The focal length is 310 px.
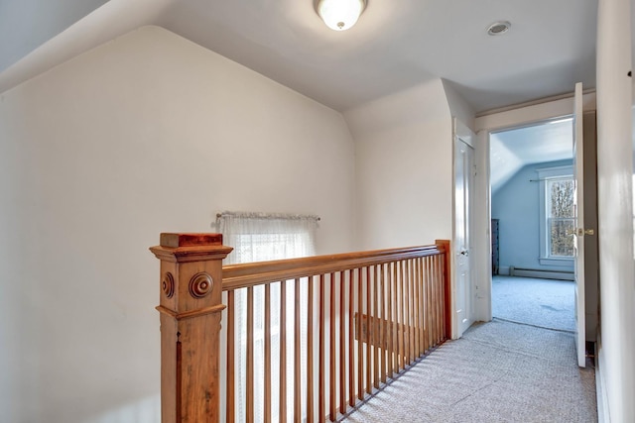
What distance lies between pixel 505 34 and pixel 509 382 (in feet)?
7.61

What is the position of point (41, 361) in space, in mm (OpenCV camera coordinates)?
(-1417, 768, 1585)

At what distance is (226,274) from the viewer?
1.15 meters

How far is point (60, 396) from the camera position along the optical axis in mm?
1624

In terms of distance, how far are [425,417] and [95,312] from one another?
1.93 metres

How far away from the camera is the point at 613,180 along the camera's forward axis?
1.09 meters

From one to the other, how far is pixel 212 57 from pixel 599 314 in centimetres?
365

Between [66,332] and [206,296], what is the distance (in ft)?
4.08

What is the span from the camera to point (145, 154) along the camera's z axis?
201cm

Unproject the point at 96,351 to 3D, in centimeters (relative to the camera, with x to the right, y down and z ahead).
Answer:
(-126, 80, 176)

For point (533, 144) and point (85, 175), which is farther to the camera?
point (533, 144)

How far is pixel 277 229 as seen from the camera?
9.10 ft

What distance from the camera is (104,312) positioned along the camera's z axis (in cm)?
180

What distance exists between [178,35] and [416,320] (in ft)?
8.95

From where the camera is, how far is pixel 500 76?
2.66 metres

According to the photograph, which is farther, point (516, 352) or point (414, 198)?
point (414, 198)

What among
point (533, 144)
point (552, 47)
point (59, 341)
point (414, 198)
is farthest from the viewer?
point (533, 144)

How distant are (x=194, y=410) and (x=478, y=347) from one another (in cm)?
246

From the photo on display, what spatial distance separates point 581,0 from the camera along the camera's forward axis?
1.75 meters

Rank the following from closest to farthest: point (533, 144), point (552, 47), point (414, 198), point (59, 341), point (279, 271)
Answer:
point (279, 271), point (59, 341), point (552, 47), point (414, 198), point (533, 144)

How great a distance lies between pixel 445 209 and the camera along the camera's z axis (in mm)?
2938

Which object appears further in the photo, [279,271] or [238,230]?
[238,230]

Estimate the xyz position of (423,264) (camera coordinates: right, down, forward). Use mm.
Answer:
(864, 430, 2527)
